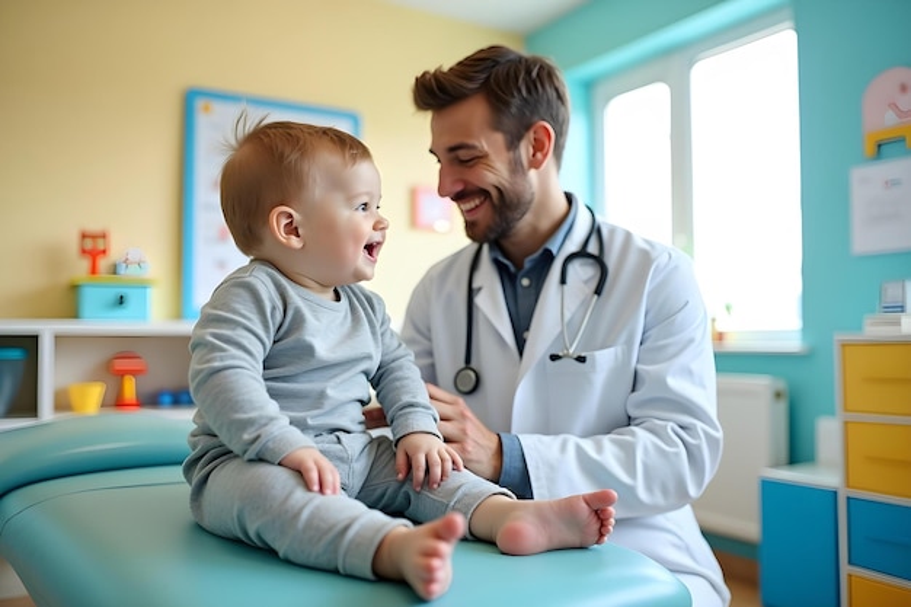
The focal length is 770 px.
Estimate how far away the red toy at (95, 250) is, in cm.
306.8
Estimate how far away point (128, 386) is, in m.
3.059
